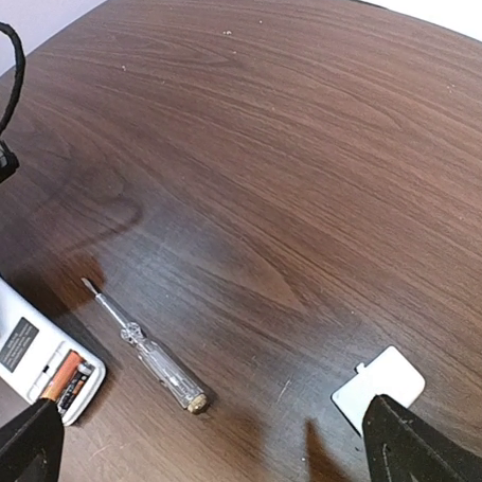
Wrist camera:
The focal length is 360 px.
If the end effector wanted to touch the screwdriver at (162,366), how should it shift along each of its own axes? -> The gripper should go 0.03 meters left, 0.07 meters down and 0.09 meters forward.
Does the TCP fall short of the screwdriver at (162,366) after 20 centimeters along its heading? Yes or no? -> no
